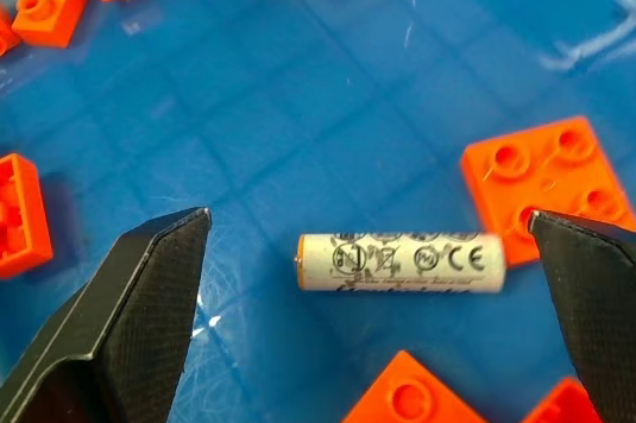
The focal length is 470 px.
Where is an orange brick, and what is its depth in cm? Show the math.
Location: (549, 187)
Endpoints: (477, 210), (612, 169)
Span in the image = sqrt((612 - 477)^2 + (210 - 169)^2) = 141 px
Real span ≈ 3.3 cm
Depth = focal length * real span / span in the image = 470 * 3.3 / 141 = 11.0 cm
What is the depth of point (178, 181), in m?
0.14
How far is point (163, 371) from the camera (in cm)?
7.2
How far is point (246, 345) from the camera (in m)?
0.12
